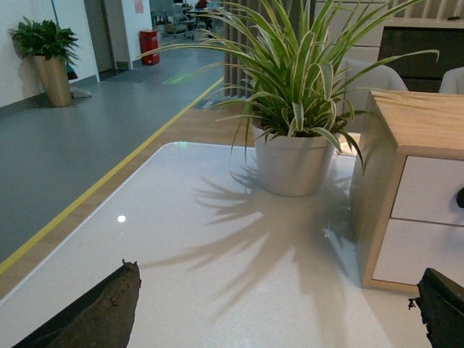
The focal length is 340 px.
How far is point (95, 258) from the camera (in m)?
0.515
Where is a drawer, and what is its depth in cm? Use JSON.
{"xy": [433, 188], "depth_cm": 36.5}
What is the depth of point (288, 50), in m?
0.551
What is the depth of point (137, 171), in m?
0.761
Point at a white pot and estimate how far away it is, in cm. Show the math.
Position in the image: (292, 162)
Edges: (256, 156), (327, 171)
Span in pixels = √((327 - 256)² + (171 - 156)²) = 73 px
Real span ≈ 13.9 cm
Depth = focal length · real span / span in pixels = 340 · 13.9 / 73 = 64.7 cm
